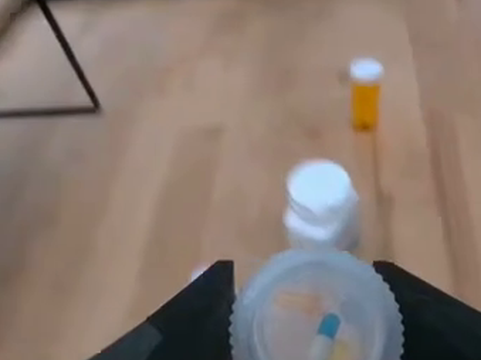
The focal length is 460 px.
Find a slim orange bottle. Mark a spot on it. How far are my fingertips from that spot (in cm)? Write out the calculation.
Where the fingertips would meet: pixel (306, 284), depth ≈ 11.0 cm
Slim orange bottle: pixel (365, 65), depth ≈ 38.2 cm
Forward = object depth - fingertip depth = 38.2 - 11.0 = 27.2 cm
Right of the fingertips ≈ 7.5 cm
Down from the fingertips ≈ -13.4 cm
Total distance = sqrt(forward^2 + right^2 + down^2) = sqrt(27.2^2 + 7.5^2 + (-13.4)^2) = 31.2 cm
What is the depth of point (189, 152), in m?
0.43
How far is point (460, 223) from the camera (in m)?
0.35
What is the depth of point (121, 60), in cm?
54.6
